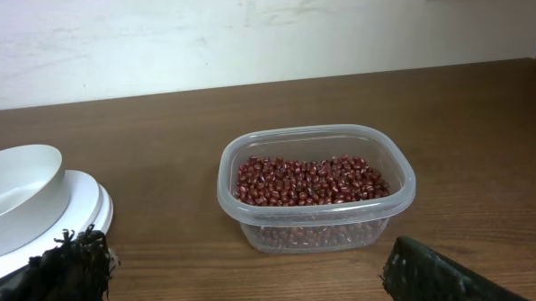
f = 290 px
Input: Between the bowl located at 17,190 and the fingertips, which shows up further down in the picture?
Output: the fingertips
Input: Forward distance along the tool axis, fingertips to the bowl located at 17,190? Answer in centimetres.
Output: ~18.9 centimetres
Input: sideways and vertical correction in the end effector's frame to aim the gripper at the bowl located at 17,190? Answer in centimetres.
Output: 25.5 centimetres left and 10.8 centimetres down
